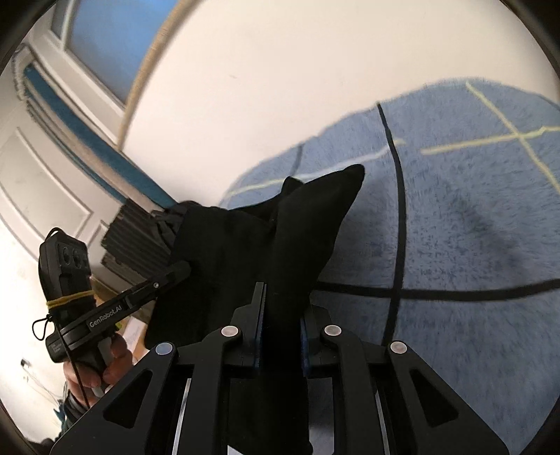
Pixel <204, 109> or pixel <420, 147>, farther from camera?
pixel <204, 109>
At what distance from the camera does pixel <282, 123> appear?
~20 inches
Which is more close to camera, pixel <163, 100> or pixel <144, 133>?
pixel <163, 100>
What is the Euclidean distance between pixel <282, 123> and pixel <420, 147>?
~17 inches
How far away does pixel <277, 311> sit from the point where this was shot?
~4 inches
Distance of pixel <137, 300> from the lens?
~6 inches
